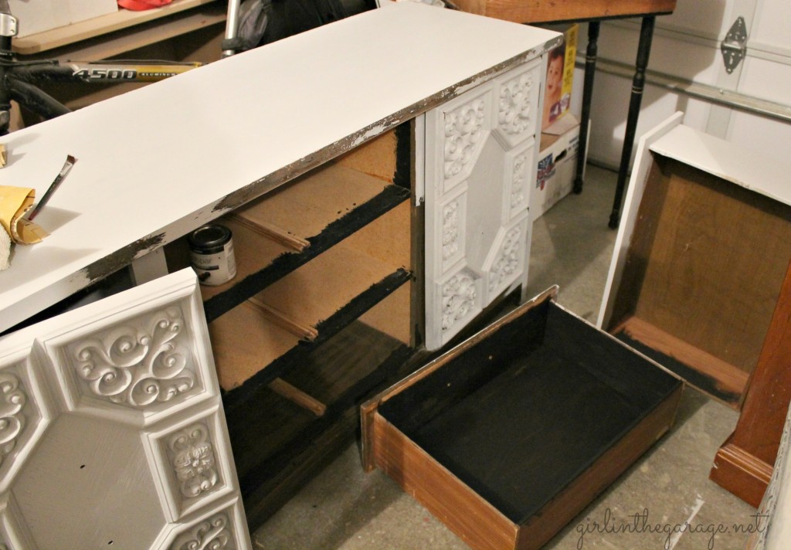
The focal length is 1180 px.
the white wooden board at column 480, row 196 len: 0.61 m
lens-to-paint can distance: 2.19 m
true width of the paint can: 0.11 m
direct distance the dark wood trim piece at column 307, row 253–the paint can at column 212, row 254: 0.21 m
